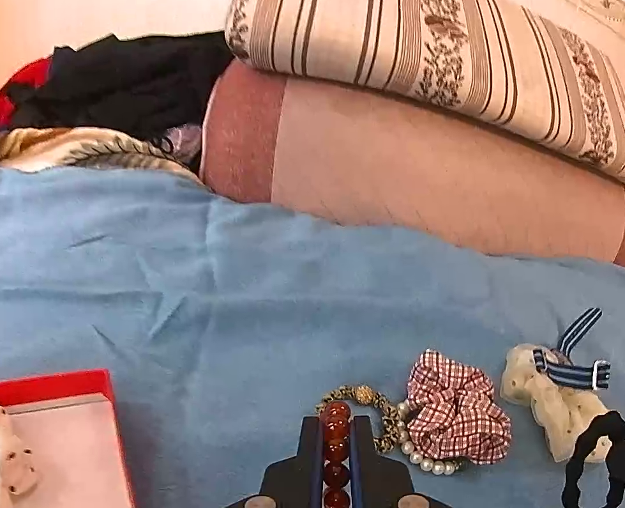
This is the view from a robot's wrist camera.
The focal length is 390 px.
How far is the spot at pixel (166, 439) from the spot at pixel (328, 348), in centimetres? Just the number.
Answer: 14.5
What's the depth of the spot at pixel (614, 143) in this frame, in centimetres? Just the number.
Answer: 46.7
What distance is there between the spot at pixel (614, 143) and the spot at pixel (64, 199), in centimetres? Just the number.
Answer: 77.1
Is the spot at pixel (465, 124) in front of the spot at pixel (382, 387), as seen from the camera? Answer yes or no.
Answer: no
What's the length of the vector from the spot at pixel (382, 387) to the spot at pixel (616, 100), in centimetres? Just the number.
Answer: 65.0
